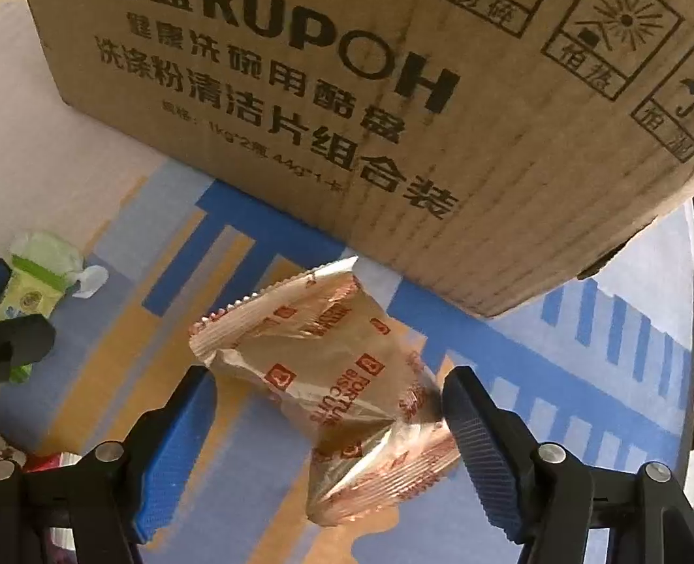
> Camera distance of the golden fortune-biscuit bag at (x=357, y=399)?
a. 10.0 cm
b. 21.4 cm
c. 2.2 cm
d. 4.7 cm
a.
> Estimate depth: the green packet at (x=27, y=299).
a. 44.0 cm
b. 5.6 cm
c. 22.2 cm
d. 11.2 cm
d.
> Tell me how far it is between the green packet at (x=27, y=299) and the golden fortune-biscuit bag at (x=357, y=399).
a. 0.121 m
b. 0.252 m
a.
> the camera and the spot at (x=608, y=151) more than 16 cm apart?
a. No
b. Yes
a.
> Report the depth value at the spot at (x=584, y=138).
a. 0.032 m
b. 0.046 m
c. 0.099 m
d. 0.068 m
d.
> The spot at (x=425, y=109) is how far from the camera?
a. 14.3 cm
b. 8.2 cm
b.
